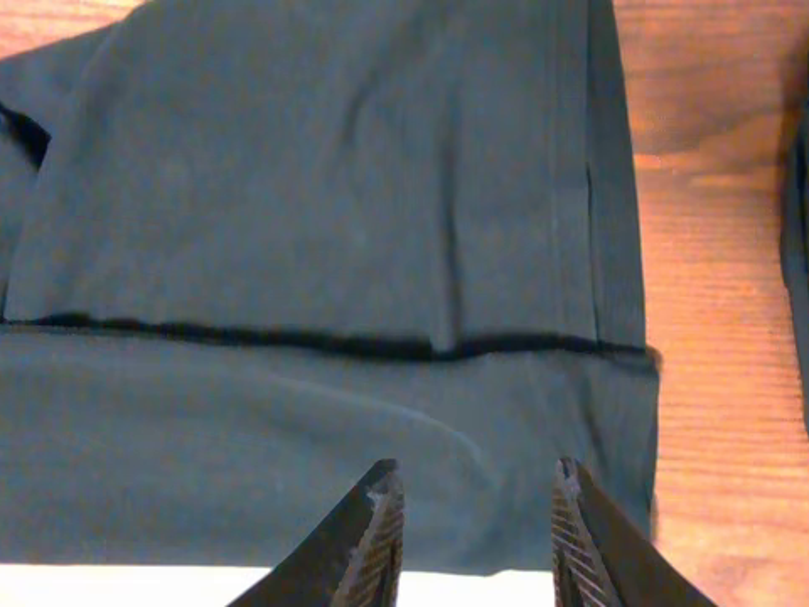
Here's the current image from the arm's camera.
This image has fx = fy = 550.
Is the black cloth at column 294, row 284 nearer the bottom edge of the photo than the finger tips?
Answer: No
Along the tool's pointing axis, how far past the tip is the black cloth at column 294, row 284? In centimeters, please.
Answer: 18.7 cm
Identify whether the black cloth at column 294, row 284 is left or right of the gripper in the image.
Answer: Left
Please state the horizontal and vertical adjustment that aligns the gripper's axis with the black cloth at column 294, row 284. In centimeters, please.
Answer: Left 9.6 cm, then down 3.8 cm
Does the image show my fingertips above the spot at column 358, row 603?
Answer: Yes
